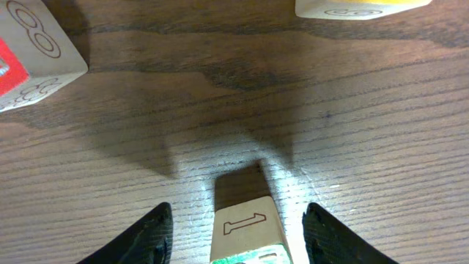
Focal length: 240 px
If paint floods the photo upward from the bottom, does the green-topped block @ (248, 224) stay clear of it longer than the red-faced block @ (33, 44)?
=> no
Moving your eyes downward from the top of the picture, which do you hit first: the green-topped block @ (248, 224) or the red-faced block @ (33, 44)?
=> the red-faced block
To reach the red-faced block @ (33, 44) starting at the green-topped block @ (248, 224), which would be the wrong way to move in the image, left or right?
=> right
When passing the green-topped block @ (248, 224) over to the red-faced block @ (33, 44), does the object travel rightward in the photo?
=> no
